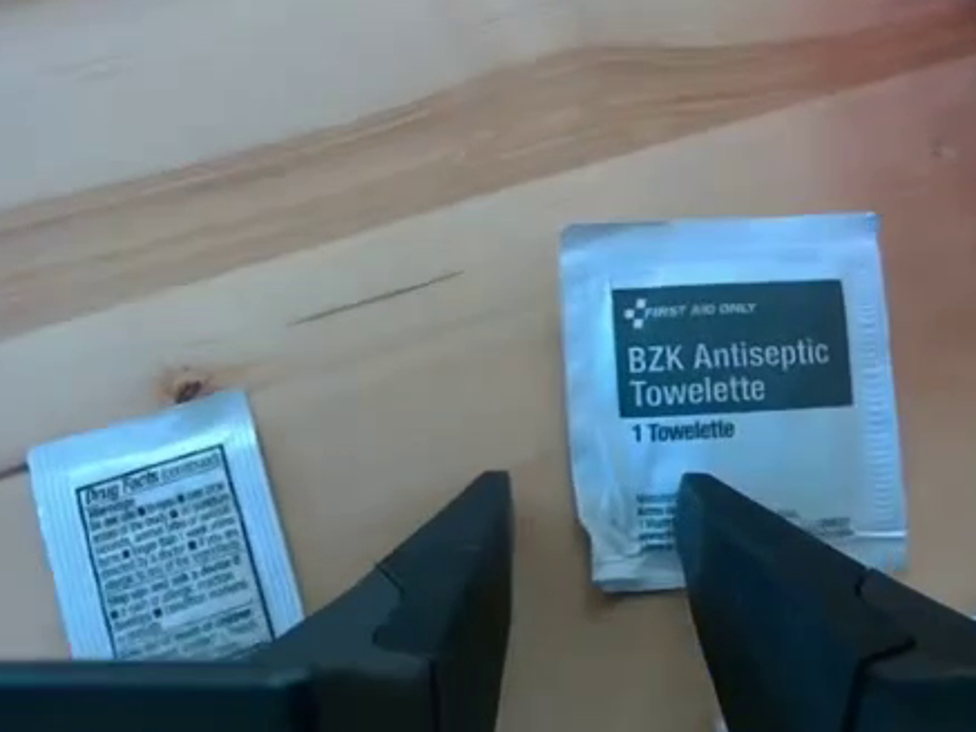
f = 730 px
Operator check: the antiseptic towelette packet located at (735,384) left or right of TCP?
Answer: Right
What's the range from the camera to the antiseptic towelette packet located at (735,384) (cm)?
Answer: 10.4 cm
